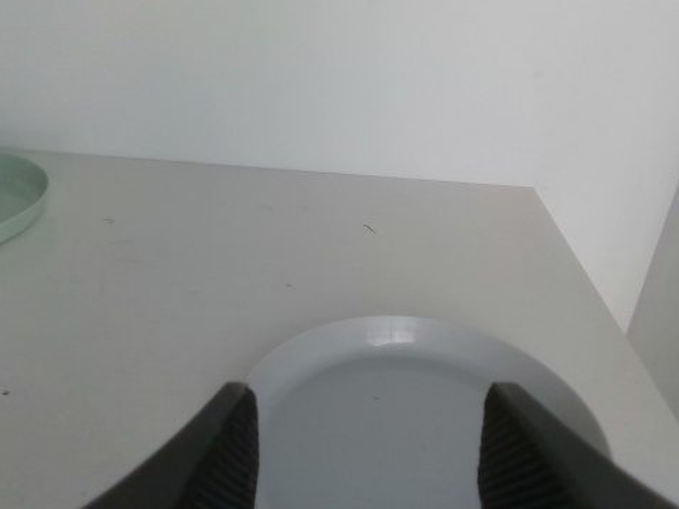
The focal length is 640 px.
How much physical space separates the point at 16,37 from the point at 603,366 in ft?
1.885

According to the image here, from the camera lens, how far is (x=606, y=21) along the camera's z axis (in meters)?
0.582

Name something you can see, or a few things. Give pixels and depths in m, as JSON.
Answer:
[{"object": "grey-blue bowl", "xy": [405, 375], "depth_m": 0.373}]

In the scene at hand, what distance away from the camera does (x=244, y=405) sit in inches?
4.02

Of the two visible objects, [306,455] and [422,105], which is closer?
[306,455]

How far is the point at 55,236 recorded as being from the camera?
0.499 metres

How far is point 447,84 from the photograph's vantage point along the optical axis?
2.010 feet

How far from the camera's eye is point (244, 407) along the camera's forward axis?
0.101m

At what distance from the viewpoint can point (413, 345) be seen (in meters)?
0.390

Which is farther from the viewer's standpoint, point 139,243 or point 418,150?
point 418,150

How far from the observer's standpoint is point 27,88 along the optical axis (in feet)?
2.048

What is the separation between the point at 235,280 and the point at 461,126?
0.299 meters

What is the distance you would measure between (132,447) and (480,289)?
0.269 metres

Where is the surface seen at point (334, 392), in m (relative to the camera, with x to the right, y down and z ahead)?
(-0.003, 0.076, 0.355)

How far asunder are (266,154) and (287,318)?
273 mm

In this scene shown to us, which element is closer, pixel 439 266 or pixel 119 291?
pixel 119 291

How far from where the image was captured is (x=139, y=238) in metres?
0.510

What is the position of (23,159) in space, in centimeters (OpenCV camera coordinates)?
(-28.3, -8.6, 57.7)
